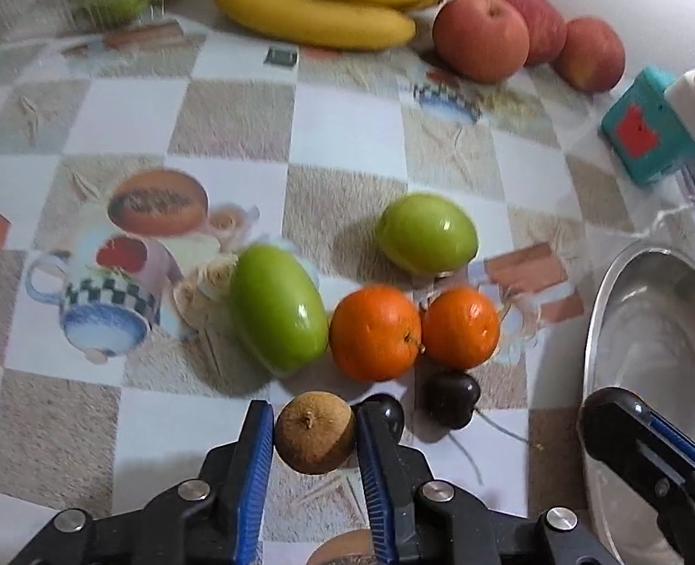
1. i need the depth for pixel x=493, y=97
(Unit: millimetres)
Roughly 280 mm.
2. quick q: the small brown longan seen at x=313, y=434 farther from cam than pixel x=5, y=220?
No
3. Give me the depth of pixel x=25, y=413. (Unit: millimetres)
Maybe 139 mm.
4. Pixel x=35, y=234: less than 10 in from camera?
Yes
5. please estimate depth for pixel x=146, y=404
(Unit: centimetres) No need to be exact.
I'd say 16 cm.
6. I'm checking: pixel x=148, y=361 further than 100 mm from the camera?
Yes
